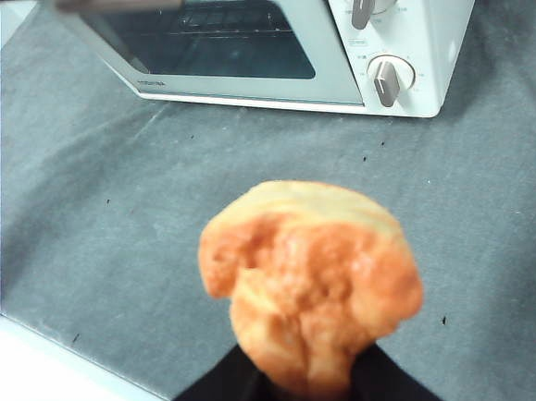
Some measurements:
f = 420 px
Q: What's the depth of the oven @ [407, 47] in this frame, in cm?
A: about 29.4 cm
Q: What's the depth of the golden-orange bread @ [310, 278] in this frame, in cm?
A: about 8.1 cm
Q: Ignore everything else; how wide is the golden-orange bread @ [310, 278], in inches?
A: about 1.8 in
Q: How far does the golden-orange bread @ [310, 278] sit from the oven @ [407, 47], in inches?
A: about 10.3 in
